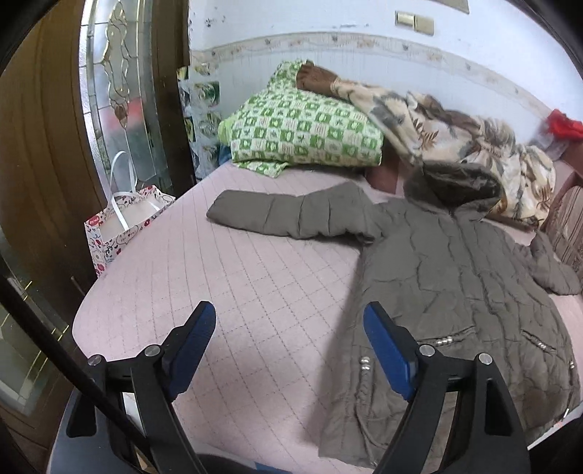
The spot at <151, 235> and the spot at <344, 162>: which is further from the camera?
The more distant is the spot at <344, 162>.
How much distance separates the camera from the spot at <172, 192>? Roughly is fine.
That's 962 mm.
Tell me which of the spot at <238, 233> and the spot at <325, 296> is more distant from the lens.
The spot at <238, 233> is the farther one.
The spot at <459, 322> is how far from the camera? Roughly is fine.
Around 247 mm.
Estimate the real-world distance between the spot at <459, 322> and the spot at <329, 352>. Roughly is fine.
About 200 mm apart.
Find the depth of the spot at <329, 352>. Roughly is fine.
It's 266 mm away.
